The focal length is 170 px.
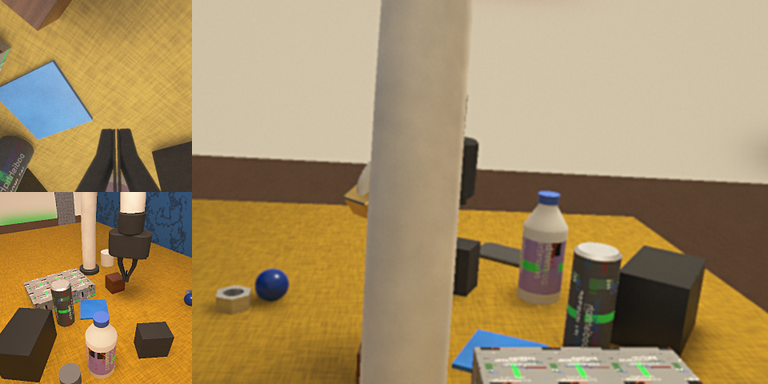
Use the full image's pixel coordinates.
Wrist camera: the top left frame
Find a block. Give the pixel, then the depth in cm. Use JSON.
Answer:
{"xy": [187, 169], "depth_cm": 20.6}

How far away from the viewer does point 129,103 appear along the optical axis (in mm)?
207

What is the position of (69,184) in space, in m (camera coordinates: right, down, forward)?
(-0.048, 0.165, 0.316)

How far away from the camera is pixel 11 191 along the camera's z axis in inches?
8.02

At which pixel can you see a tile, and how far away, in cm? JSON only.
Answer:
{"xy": [44, 101], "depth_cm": 20.8}

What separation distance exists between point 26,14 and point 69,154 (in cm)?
21.4

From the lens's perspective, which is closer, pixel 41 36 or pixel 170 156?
pixel 41 36

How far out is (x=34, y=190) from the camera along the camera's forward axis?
0.299 m

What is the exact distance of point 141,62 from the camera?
0.582 feet

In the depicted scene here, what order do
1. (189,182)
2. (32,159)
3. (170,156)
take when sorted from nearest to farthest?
(189,182) < (170,156) < (32,159)

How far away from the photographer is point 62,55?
0.181 metres

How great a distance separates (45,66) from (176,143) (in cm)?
20.6

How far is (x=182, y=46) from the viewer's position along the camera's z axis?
0.540 ft

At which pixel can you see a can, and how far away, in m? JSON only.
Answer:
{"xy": [5, 164], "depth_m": 0.212}

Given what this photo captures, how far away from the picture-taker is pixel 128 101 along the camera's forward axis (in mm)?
205

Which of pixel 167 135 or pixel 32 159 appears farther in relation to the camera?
pixel 32 159

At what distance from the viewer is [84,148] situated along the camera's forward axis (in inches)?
10.19

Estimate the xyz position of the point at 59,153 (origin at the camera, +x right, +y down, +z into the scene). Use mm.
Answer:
(-57, 90, 269)

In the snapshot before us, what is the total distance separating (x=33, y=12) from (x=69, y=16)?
56 millimetres

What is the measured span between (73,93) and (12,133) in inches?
4.86
